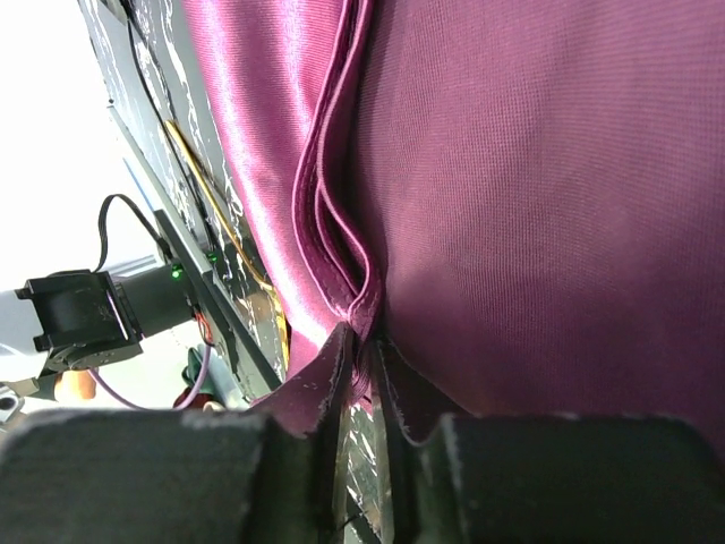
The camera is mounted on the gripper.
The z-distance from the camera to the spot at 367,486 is 23.5 cm.
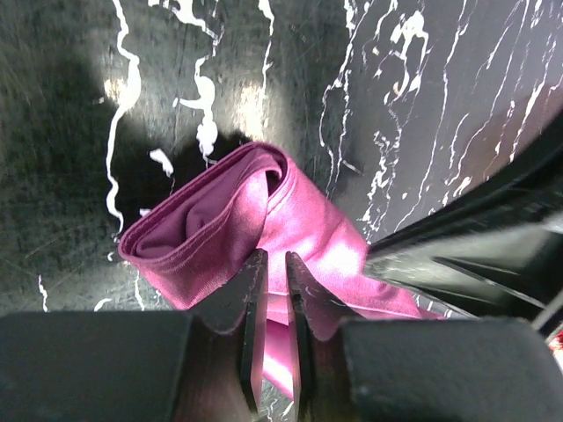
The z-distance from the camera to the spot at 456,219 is 16.0 cm.
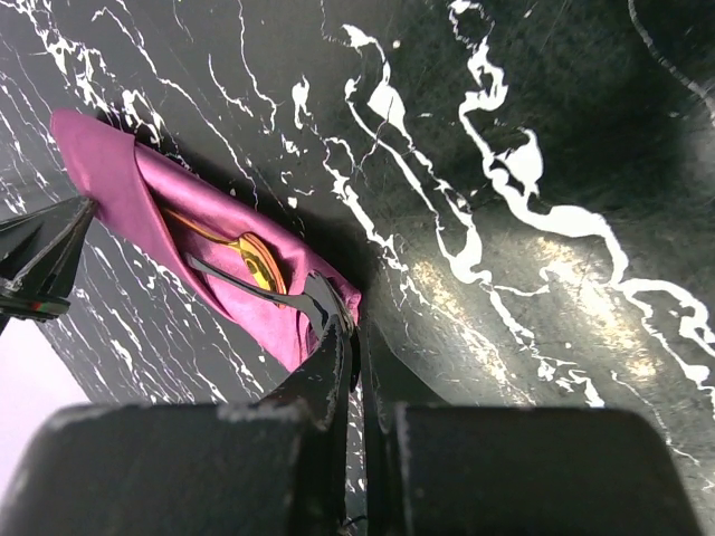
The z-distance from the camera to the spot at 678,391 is 16.3 cm.
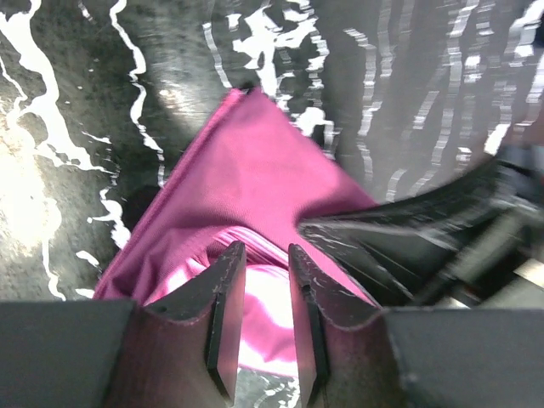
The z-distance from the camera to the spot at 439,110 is 23.8 cm.
